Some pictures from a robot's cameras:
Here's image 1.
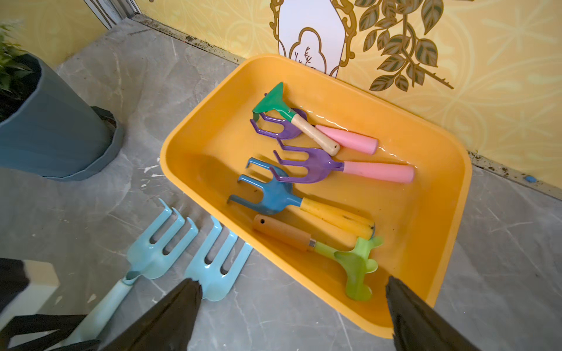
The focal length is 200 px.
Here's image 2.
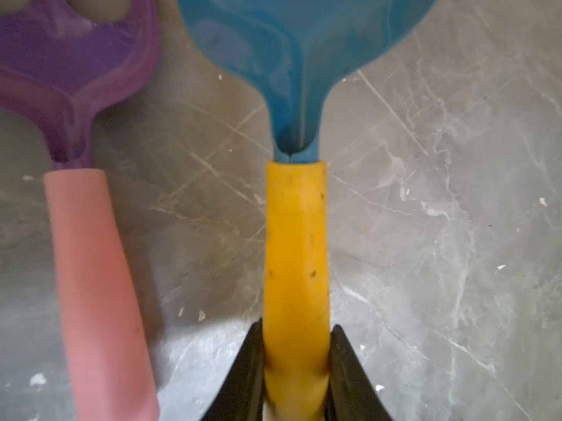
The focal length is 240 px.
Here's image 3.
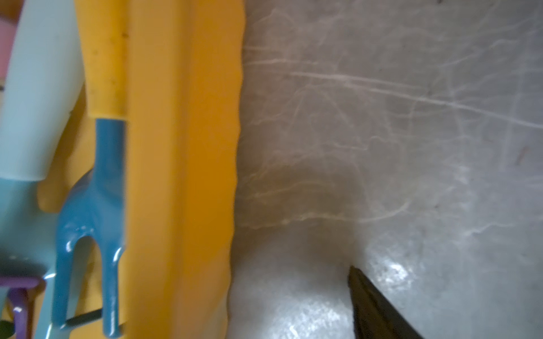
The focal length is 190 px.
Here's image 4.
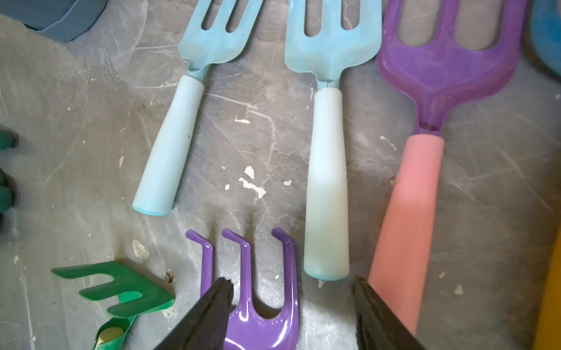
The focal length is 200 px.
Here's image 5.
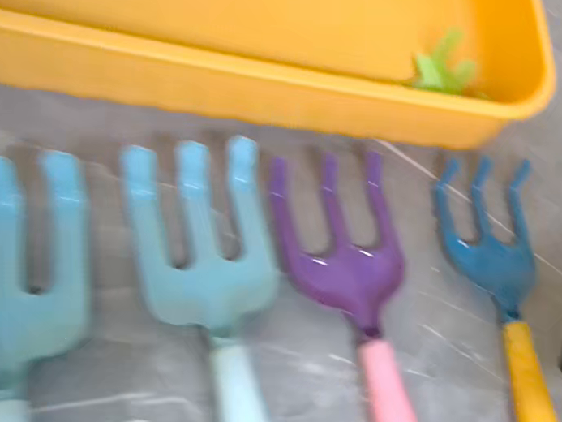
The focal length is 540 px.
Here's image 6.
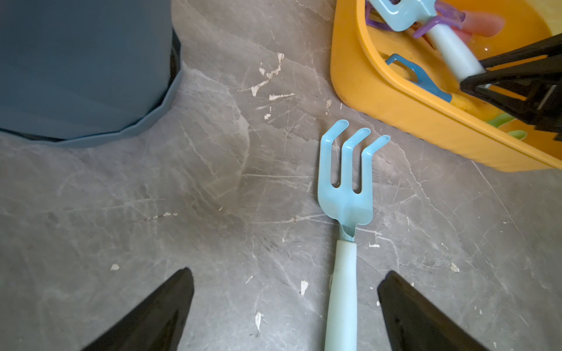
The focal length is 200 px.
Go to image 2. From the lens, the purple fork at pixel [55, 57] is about 90 mm away.
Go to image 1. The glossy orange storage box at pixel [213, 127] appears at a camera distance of 323 mm.
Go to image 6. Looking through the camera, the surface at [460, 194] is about 261 mm away.
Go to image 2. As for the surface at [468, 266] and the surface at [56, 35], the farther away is the surface at [468, 266].
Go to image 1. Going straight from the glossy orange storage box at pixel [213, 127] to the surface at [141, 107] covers 187 mm.
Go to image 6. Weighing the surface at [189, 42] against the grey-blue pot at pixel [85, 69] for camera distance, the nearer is the grey-blue pot at pixel [85, 69].
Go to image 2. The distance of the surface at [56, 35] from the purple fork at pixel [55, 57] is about 8 mm.
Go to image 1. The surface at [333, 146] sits 323 mm from the camera.
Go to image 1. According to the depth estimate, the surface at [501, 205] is 297 mm from the camera.
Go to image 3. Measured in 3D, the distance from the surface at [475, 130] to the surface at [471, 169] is 17 mm.
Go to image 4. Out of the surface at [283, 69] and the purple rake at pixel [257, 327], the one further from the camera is the surface at [283, 69].
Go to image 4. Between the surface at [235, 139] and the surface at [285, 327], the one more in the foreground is the surface at [285, 327].
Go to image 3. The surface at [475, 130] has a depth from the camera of 87 mm.
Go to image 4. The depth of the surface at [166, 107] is 179 mm.
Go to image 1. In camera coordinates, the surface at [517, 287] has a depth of 253 mm.
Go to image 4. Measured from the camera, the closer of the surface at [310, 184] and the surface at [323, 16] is the surface at [310, 184].
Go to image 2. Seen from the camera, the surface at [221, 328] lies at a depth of 121 mm.
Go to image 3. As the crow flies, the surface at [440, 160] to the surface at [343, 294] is 78 mm.
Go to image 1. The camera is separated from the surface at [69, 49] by 442 mm.
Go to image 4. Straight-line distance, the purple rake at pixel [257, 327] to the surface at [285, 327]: 19 mm.
